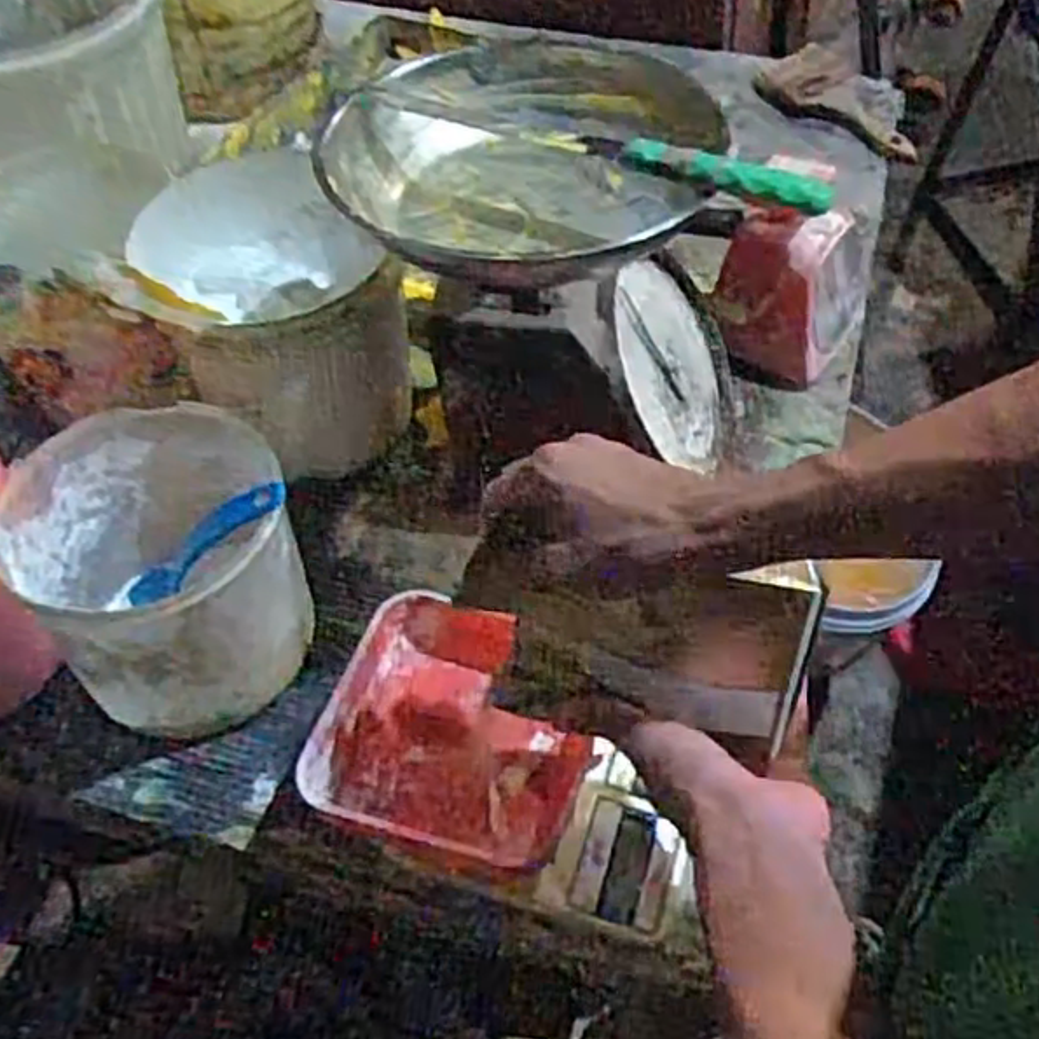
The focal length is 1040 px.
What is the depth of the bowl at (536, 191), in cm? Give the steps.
Opposite edges: (335, 206), (721, 105)
Physical size ≈ 26.9 cm
Size in pixels = √((721 - 335)² + (206 - 105)²) = 399 px
Distance = focal length · physical size / size in pixels = 1040 · 26.9 / 399 = 70.1 cm
